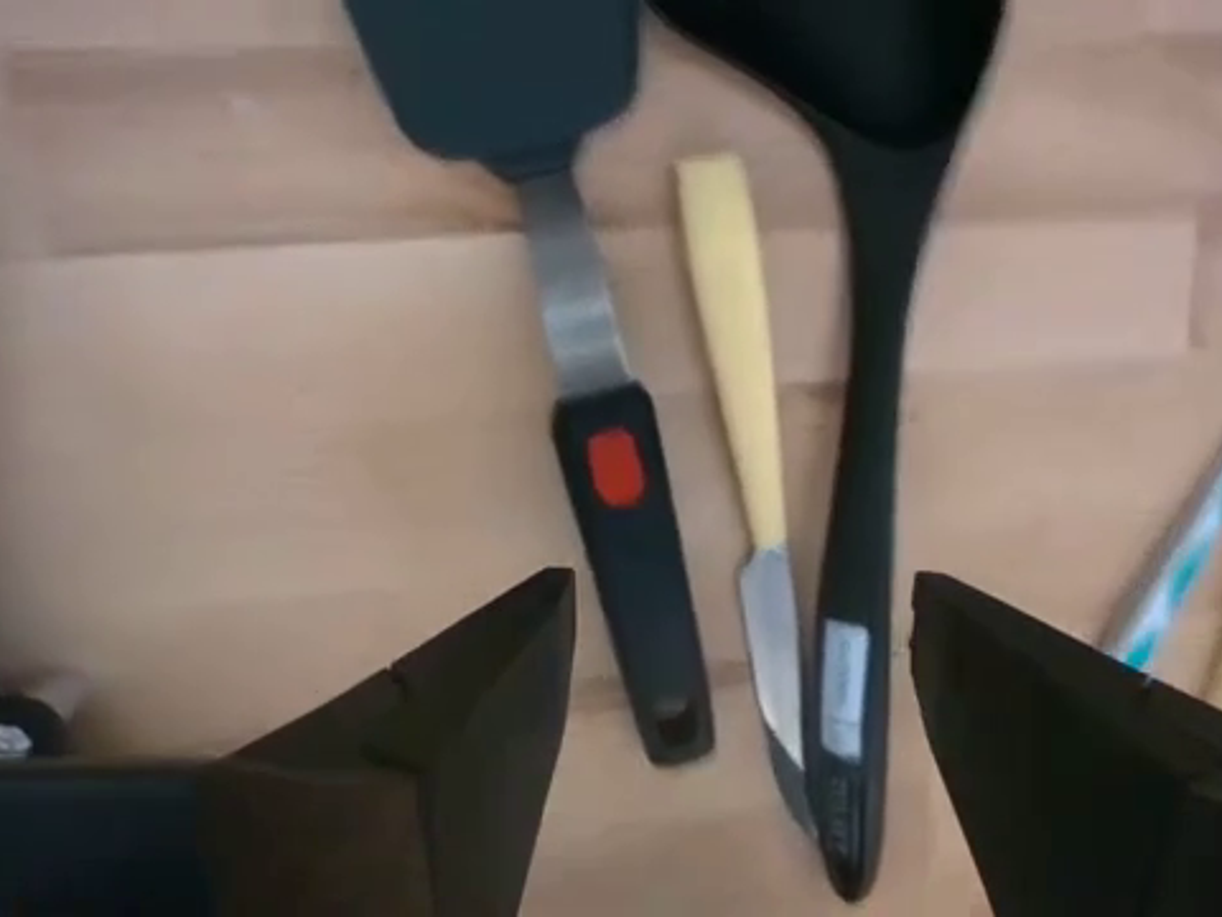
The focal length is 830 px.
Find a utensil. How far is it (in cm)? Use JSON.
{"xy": [716, 199], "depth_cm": 21.4}
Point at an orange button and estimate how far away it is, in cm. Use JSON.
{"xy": [614, 449], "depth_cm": 20.5}
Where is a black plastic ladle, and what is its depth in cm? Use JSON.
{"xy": [874, 64], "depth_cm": 20.5}
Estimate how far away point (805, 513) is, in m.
0.248
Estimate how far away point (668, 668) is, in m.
0.235
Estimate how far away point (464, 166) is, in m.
0.209
